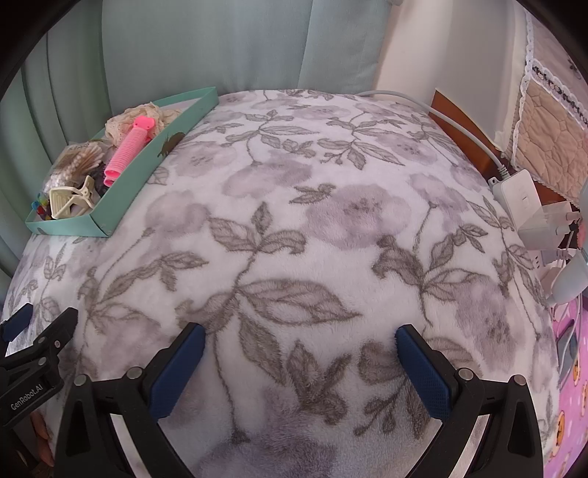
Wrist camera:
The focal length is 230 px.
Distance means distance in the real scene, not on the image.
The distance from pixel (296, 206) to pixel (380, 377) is 12 cm.
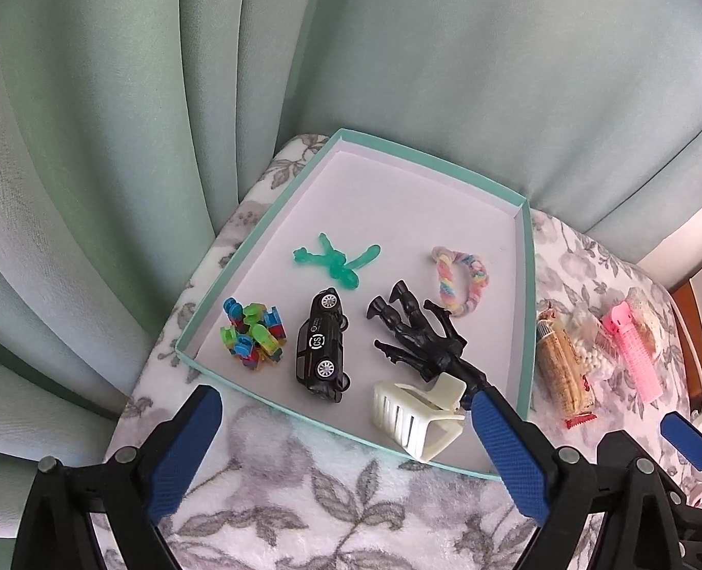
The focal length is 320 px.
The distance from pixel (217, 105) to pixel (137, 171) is 8 cm.
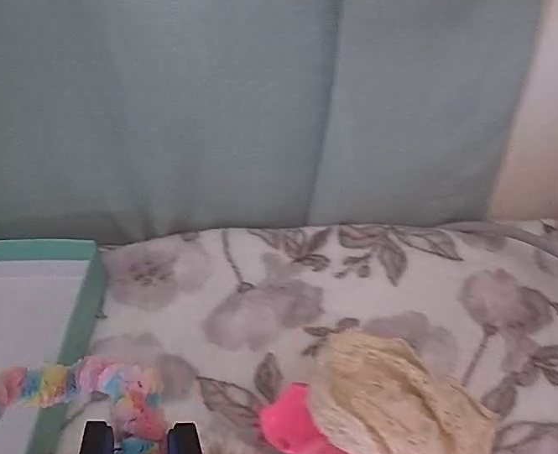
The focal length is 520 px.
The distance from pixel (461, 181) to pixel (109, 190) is 22 cm.
